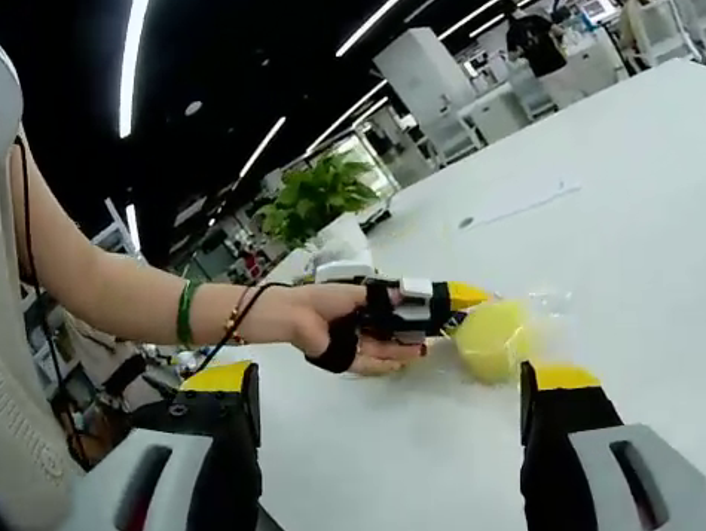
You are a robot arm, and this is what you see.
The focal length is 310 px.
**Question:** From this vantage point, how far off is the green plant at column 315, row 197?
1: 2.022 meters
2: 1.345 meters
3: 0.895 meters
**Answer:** 3

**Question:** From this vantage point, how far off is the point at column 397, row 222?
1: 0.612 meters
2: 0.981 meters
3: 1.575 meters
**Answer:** 2

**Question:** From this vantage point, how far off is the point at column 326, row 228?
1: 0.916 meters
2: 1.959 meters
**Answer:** 1

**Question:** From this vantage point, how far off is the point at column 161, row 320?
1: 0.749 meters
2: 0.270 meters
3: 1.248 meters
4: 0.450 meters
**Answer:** 2

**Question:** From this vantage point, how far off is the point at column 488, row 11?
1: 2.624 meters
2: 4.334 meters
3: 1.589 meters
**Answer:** 2

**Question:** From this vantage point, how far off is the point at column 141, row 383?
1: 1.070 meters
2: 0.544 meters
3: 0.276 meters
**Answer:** 1

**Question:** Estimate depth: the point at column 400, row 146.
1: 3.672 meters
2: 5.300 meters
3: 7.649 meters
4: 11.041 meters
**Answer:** 2

